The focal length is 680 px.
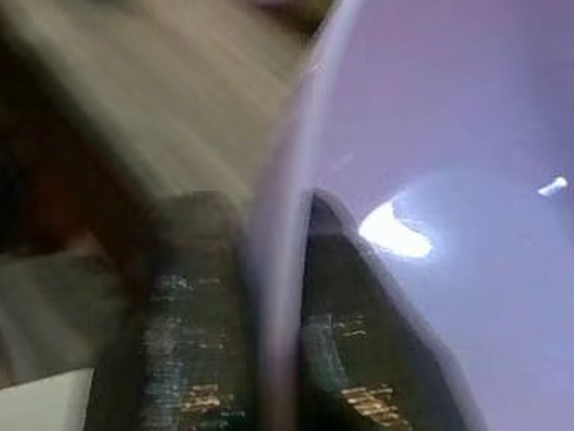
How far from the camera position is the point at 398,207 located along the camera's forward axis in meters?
0.13

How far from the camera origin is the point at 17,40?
44.7 centimetres

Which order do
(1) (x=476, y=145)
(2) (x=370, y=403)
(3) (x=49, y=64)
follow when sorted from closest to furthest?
(2) (x=370, y=403)
(1) (x=476, y=145)
(3) (x=49, y=64)

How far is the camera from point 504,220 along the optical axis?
0.14 metres

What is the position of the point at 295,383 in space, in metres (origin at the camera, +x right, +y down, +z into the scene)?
(0.001, 0.016, 0.064)

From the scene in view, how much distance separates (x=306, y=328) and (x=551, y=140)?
10.1 cm

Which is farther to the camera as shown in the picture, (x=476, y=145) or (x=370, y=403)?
(x=476, y=145)

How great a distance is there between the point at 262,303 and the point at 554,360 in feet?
0.33

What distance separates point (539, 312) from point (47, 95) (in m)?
0.37

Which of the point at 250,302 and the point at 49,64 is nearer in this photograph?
the point at 250,302

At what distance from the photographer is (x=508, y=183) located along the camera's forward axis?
146 millimetres

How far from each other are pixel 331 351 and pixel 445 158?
0.08 meters

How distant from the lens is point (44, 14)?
0.46m

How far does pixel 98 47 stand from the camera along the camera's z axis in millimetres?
479

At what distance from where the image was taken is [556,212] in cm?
15.2

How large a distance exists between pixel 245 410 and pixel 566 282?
0.370 feet

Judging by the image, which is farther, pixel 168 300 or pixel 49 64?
pixel 49 64

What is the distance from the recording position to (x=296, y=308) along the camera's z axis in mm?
65

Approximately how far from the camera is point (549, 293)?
0.492 ft

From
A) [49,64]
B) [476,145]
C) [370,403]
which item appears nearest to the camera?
[370,403]

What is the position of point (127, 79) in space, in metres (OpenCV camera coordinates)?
(-0.112, -0.096, 0.463)

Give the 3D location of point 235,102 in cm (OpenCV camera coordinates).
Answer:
(-4.5, -9.7, 57.8)
